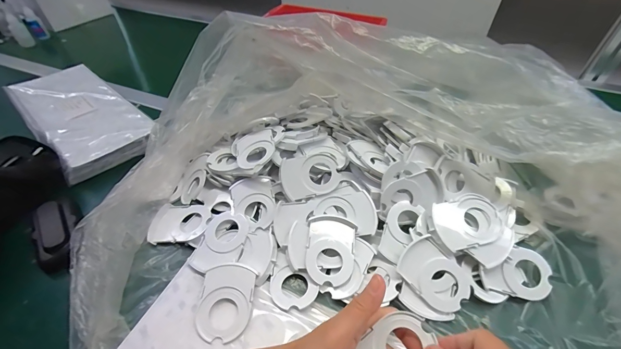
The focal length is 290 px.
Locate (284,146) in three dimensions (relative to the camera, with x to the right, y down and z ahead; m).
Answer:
(-0.035, -0.038, 0.398)

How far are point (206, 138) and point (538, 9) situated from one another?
1.18 m

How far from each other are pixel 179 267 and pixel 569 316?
43.4cm

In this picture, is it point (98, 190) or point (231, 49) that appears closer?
point (231, 49)

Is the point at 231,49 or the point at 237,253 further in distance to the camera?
the point at 231,49

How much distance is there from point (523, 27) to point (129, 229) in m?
1.32

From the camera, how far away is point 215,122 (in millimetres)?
431

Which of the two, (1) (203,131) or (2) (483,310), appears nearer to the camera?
(2) (483,310)

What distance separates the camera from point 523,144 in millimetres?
332

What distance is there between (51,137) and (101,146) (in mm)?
74

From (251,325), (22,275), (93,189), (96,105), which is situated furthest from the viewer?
(96,105)

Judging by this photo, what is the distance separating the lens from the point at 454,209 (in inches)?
13.33

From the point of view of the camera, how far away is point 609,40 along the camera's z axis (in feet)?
1.99

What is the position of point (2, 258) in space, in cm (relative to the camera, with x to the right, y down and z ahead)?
(-36.0, 9.8, 34.0)

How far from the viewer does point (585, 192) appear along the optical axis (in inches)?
15.27

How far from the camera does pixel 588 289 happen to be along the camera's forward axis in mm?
319

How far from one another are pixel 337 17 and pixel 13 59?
1006 millimetres

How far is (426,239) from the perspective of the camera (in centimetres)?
33.2

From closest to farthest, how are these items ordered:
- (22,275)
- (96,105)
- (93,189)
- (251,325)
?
1. (251,325)
2. (22,275)
3. (93,189)
4. (96,105)

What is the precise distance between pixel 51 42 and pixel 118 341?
906 mm

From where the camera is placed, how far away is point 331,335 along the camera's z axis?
0.22m

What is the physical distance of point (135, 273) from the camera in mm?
342

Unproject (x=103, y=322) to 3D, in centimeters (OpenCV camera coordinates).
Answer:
(-20.9, 14.9, 29.3)
